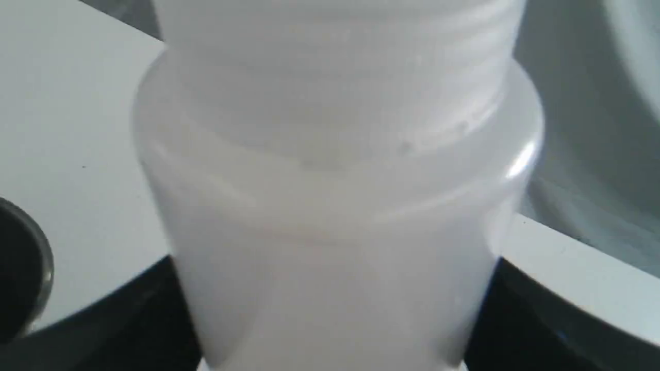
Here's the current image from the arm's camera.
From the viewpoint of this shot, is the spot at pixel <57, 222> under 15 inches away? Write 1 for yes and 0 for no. 1
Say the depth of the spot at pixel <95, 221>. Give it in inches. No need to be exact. 13
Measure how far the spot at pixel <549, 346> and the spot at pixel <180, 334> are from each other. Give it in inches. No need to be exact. 3
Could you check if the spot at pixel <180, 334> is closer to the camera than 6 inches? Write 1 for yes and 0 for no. 1
